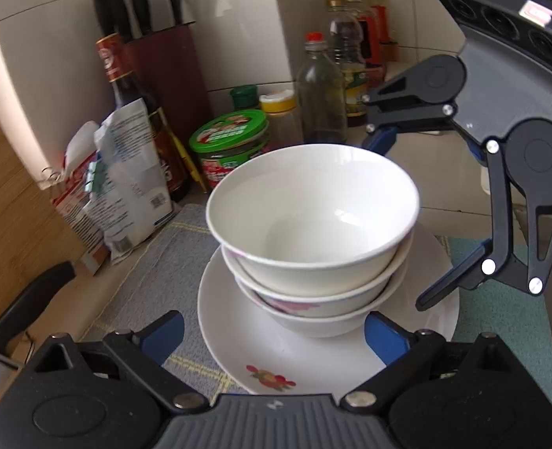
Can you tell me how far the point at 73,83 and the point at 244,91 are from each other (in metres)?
0.247

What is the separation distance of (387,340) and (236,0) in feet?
1.431

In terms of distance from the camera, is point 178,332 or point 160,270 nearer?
point 178,332

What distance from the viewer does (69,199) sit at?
289 mm

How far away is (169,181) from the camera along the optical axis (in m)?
0.366

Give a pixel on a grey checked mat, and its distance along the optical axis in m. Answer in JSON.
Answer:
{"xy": [159, 264], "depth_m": 0.297}

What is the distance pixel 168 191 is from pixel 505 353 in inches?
13.69

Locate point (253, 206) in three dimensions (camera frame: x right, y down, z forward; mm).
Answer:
(-13, -10, 172)

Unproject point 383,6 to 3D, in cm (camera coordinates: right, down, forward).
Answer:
(24.7, -51.3, 51.1)

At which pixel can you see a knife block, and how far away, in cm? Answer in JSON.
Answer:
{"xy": [159, 59], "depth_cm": 32.4}

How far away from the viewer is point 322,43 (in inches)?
13.03

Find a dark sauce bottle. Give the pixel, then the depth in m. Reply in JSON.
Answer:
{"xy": [128, 90], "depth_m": 0.293}

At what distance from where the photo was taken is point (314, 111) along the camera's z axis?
1.273 feet

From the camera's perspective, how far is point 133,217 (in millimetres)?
311

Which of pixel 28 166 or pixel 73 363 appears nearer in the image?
pixel 73 363

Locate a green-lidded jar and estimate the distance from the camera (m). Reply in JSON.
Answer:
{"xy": [230, 141], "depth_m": 0.317}

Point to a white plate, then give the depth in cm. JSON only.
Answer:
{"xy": [238, 334], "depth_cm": 18.9}

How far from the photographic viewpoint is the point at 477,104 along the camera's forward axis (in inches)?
5.10

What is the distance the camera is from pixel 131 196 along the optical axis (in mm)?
305

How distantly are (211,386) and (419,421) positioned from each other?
0.182 meters

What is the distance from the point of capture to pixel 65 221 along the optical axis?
0.809ft
